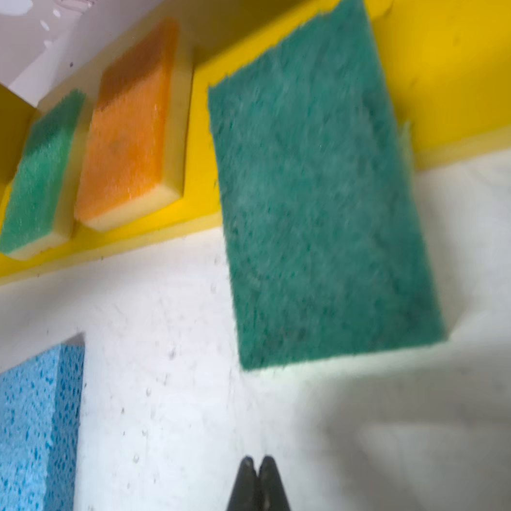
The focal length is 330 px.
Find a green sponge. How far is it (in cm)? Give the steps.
Position in the image: (40, 175)
Edge pixels: (28, 259), (71, 91)
Size in the image = sqrt((71 - 28)^2 + (259 - 91)^2) = 173 px
Physical size ≈ 12.8 cm
Distance = focal length * physical size / size in the image = 330 * 12.8 / 173 = 24.4 cm
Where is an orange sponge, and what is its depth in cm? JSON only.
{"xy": [130, 131], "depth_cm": 18.7}
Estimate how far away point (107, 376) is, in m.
0.188
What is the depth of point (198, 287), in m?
0.170
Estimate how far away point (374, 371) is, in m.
0.114
